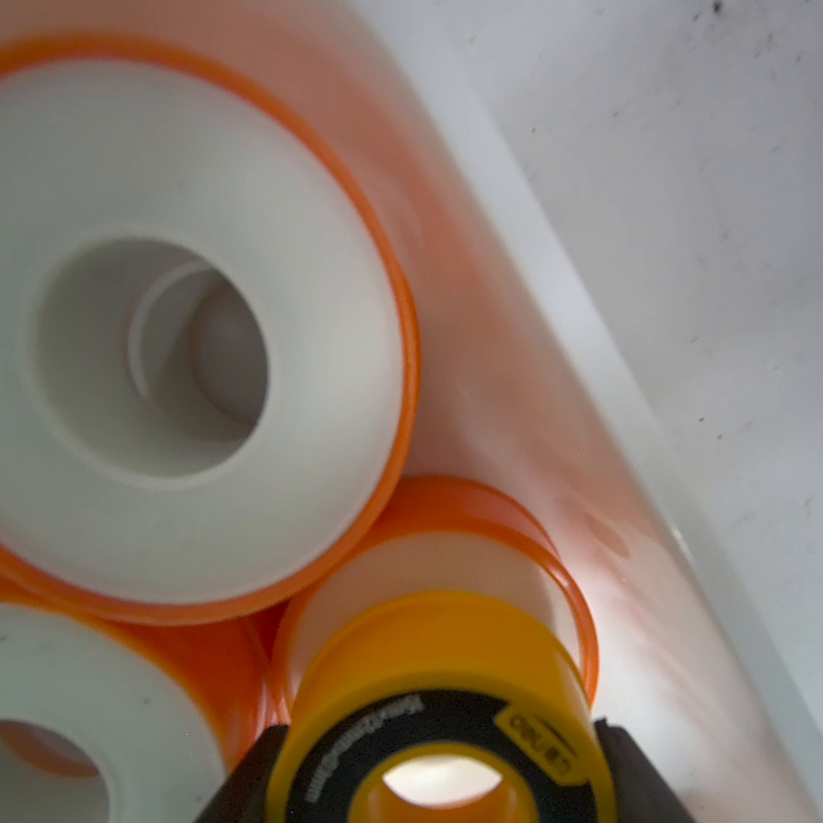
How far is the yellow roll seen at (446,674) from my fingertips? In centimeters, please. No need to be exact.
3cm.

